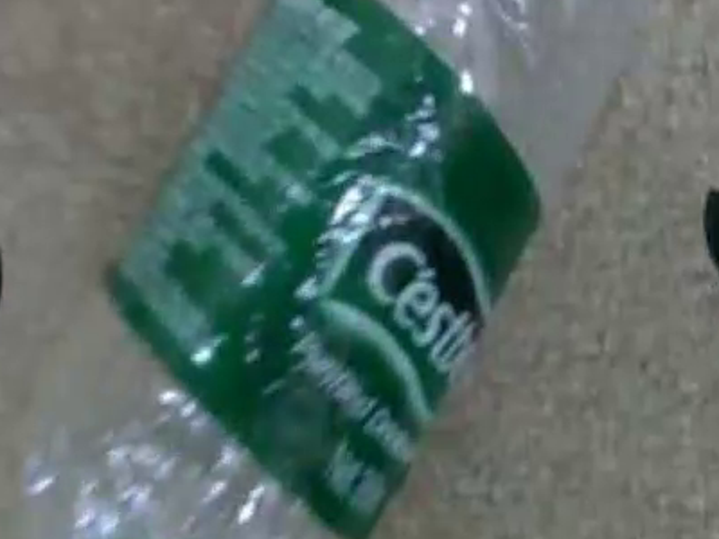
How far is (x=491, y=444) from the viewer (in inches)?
7.73

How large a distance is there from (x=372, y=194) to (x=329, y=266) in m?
0.012

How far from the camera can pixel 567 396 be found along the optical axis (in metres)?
0.197

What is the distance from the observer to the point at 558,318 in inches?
7.71

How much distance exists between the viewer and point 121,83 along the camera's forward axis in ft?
0.616

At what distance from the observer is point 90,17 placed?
0.187 metres

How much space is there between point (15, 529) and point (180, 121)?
0.247 feet

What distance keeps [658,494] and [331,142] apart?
0.314 ft

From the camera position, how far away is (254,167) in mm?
158

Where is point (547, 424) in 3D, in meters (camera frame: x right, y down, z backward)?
(0.039, 0.024, -0.197)

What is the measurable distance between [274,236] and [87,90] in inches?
2.40

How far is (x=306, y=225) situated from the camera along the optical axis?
154mm

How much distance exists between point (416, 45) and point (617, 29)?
0.054 meters

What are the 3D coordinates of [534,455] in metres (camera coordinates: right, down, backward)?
(0.037, 0.029, -0.197)

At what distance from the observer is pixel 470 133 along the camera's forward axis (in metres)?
0.160

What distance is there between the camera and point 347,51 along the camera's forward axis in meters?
0.157

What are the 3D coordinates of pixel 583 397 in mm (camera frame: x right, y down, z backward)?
(47, 20, -197)

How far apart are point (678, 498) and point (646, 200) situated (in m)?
0.048
